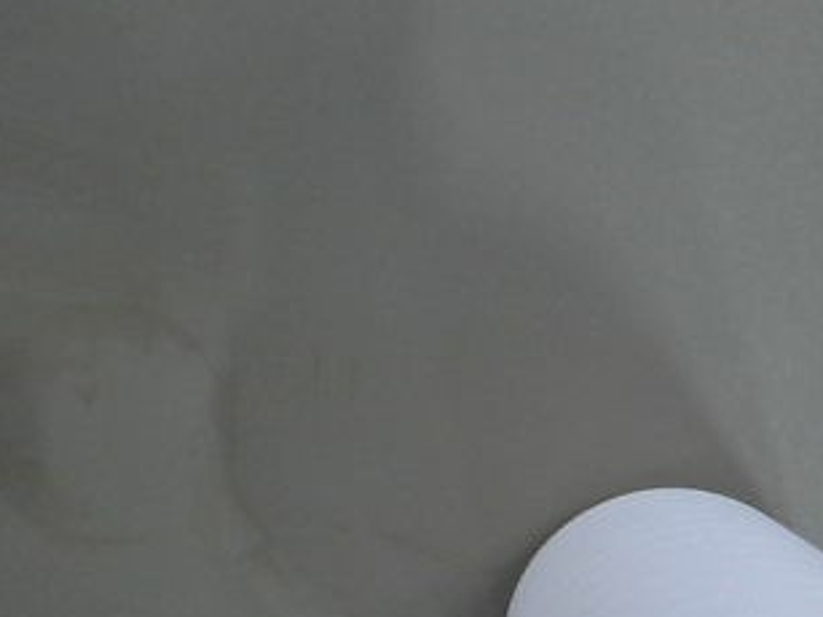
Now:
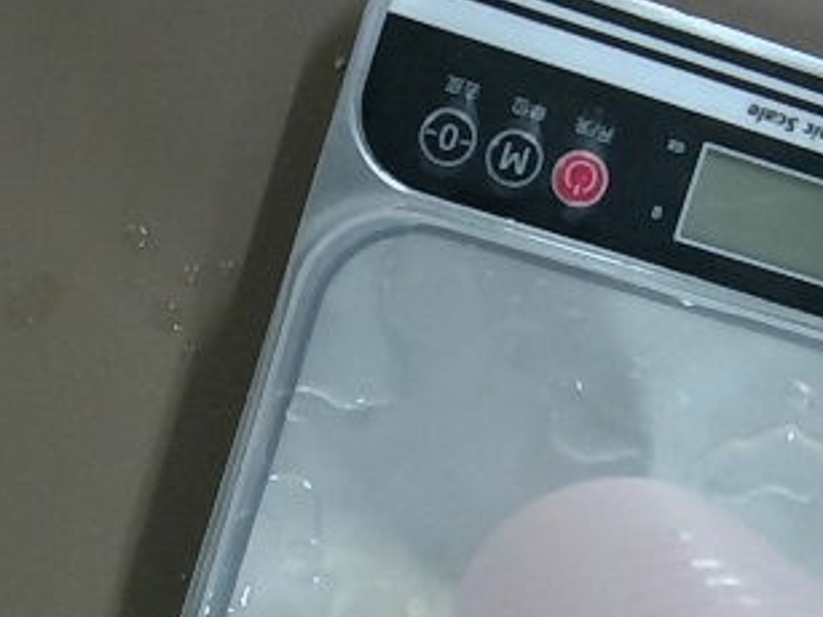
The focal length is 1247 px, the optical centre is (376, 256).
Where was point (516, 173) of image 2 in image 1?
out of view
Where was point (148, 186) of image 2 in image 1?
out of view
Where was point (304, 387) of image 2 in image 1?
out of view
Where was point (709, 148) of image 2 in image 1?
out of view
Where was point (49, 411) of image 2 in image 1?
out of view
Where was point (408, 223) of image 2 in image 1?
out of view
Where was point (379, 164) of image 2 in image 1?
out of view
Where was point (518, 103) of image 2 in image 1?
out of view
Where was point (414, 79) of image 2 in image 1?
out of view
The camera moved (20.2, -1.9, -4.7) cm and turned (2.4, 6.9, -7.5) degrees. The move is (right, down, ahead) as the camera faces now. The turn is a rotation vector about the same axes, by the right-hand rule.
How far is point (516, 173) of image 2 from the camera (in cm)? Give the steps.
In image 1: out of view, so can't triangulate
Depth by eye ≈ 25.7 cm
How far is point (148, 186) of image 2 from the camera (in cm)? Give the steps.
In image 1: out of view, so can't triangulate
Depth by eye ≈ 27.2 cm
